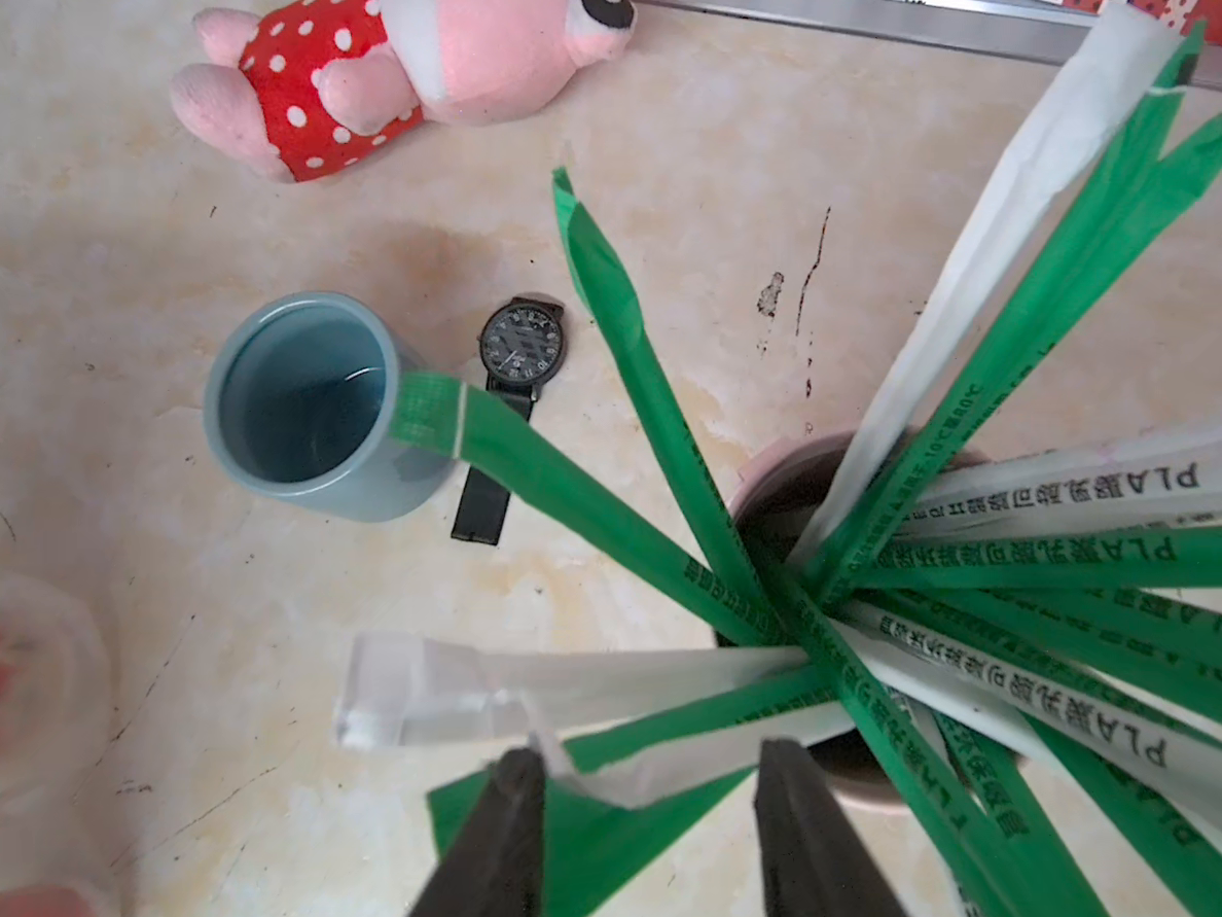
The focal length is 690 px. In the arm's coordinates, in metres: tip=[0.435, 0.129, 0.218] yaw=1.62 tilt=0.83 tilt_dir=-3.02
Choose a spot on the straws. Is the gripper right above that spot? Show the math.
Straws: pixel (1146, 556)
Going straight down, the gripper lands at: (683, 733)
Offset right in the picture ≈ 0.101 m
Offset up in the picture ≈ 0.039 m
Picture right, in the arm's axes = (cos(yaw), sin(yaw)) = (cos(1.62), sin(1.62)) = (-0.049, 0.999)
Picture up, in the arm's axes = (-sin(yaw), cos(yaw)) = (-0.999, -0.049)
Move = offset right × picture right + offset up × picture up = 0.101 × (-0.049, 0.999) + 0.039 × (-0.999, -0.049) = (-0.044, 0.099) m
Target = tip + move = (0.435, 0.129) + (-0.044, 0.099) = (0.391, 0.228) m
Length of the move = √((-0.044)² + 0.099²) = 0.108 m
Lined up (within 0.02 m)? 0.108 ≥ 0.02, so no
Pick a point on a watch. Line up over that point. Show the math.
Watch: pixel (518, 353)
Going straight down, the gripper lands at: (683, 733)
Offset right in the picture ≈ -0.076 m
Offset up in the picture ≈ 0.154 m
Picture right, in the arm's axes = (cos(yaw), sin(yaw)) = (cos(1.62), sin(1.62)) = (-0.049, 0.999)
Picture up, in the arm's axes = (-sin(yaw), cos(yaw)) = (-0.999, -0.049)
Move = offset right × picture right + offset up × picture up = -0.076 × (-0.049, 0.999) + 0.154 × (-0.999, -0.049) = (-0.150, -0.083) m
Target = tip + move = (0.435, 0.129) + (-0.150, -0.083) = (0.285, 0.046) m
Length of the move = √((-0.150)² + (-0.083)²) = 0.171 m
Lined up before the move (within 0.02 m)? 0.171 ≥ 0.02, so no
